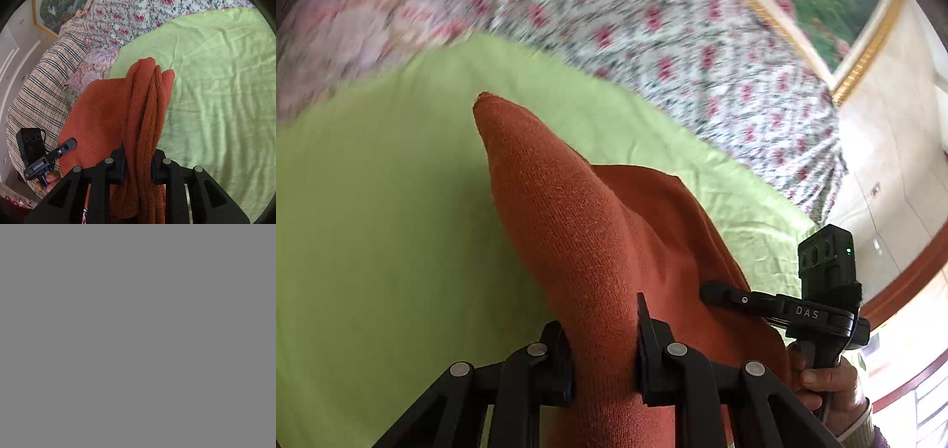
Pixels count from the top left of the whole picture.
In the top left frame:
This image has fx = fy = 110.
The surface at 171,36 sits 10.2 inches from the camera.
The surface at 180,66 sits 8.4 inches from the camera.
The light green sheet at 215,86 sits 5.6 inches from the camera.
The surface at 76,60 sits 21.3 inches from the camera.
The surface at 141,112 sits 3.9 inches from the camera.
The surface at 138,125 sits 3.7 inches from the camera.
